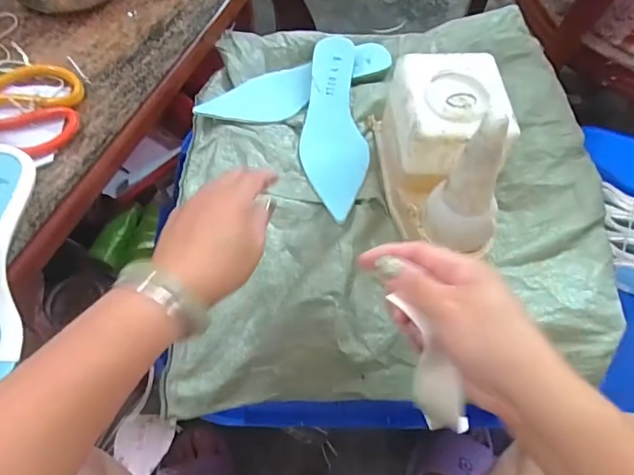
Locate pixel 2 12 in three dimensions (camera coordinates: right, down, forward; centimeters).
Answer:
(-35.2, -25.3, 53.6)

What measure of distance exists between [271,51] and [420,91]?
236mm

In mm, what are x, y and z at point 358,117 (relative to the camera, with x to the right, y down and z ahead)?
(50, -143, 568)

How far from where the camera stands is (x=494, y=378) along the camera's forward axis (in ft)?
0.897

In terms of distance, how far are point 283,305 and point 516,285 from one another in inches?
9.25

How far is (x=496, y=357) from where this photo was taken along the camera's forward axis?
0.894 feet

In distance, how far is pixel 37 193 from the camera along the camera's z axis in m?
0.438

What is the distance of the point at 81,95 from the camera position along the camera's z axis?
48.8 centimetres

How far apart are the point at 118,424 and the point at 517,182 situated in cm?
65.5

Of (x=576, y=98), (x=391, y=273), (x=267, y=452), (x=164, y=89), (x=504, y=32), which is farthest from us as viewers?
(x=576, y=98)

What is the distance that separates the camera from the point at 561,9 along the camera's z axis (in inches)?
31.21

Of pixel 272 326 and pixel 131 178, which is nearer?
pixel 272 326

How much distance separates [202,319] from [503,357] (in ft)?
0.638

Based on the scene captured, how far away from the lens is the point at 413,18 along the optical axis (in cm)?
128.7

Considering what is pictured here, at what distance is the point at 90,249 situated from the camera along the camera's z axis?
77.4 cm

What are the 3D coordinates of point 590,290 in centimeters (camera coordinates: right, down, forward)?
(27.4, 5.3, 47.6)

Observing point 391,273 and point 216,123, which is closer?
point 391,273

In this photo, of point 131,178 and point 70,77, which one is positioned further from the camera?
point 131,178

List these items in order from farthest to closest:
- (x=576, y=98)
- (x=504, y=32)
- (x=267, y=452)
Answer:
(x=576, y=98)
(x=267, y=452)
(x=504, y=32)

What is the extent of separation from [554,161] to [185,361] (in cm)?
45.6

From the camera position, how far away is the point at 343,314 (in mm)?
464

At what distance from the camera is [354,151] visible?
0.541 metres

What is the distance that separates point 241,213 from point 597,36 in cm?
72.8
